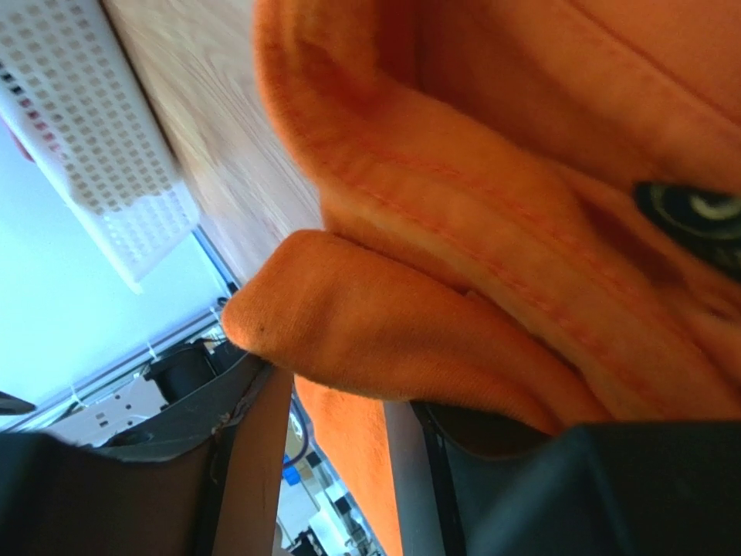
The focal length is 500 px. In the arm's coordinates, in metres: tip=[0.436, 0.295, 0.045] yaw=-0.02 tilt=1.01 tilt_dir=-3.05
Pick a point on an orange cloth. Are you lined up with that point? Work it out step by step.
Orange cloth: at (616, 87)
Where the gripper would land if it went straight down: (408, 291)
Offset right in the image ~ 0.032 m
Offset up in the image ~ 0.094 m
Image right, in the arm's axes = (cos(yaw), sin(yaw)) = (cos(-0.02), sin(-0.02)) = (1.000, -0.020)
Image up, in the arm's axes = (-sin(yaw), cos(yaw)) = (0.020, 1.000)
Move = offset right * image right + offset up * image up = 0.032 * (1.000, -0.020) + 0.094 * (0.020, 1.000) = (0.034, 0.093) m
Goal = tip + move = (0.436, 0.295) + (0.034, 0.093) = (0.470, 0.388) m
Distance to move = sqrt(0.034**2 + 0.093**2) = 0.099 m
Lined up (within 0.02 m)? 0.099 >= 0.02, so no
